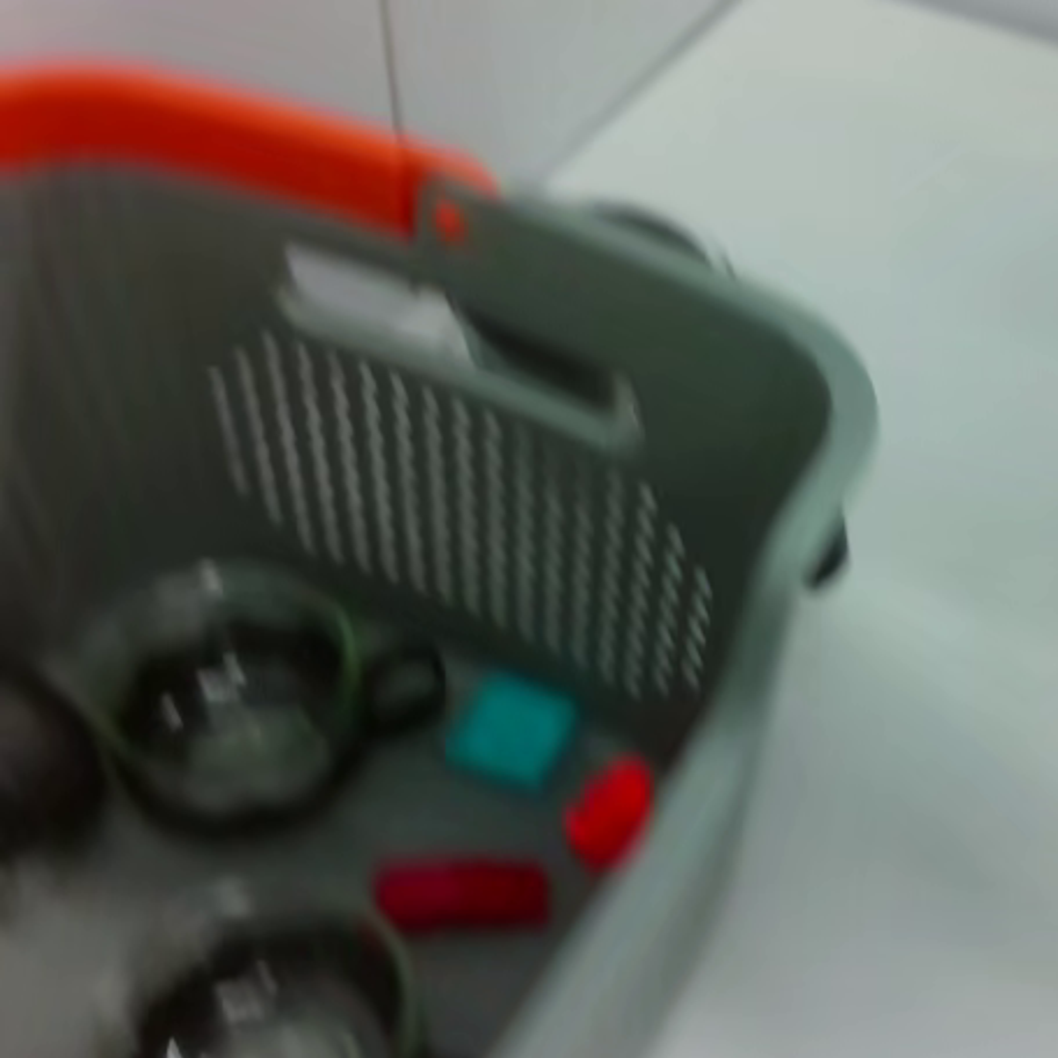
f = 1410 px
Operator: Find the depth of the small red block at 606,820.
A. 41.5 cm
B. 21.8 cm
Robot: A.
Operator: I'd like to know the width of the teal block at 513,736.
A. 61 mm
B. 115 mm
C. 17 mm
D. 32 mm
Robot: D.
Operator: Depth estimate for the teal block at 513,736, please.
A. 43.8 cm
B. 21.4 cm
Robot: A.
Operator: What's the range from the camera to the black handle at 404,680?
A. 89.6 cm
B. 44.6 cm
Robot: B.
